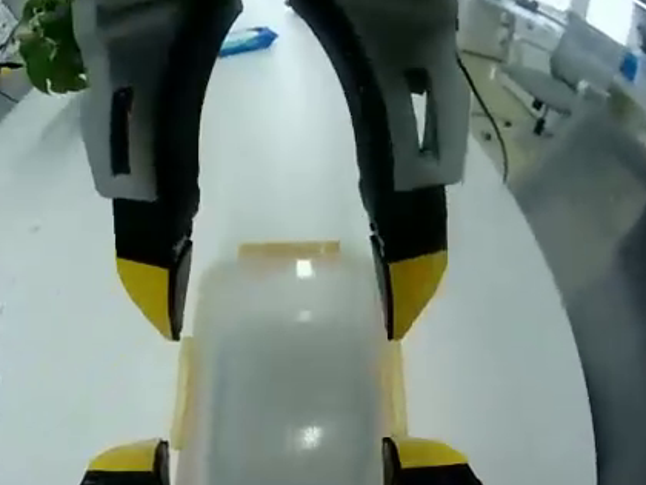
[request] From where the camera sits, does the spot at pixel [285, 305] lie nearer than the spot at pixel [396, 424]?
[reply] no
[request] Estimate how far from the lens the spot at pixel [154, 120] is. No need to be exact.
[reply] 77 millimeters
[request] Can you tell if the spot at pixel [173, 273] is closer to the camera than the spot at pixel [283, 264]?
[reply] yes
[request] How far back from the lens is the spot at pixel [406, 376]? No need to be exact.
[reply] 223 millimeters
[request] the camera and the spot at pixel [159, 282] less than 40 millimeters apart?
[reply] no
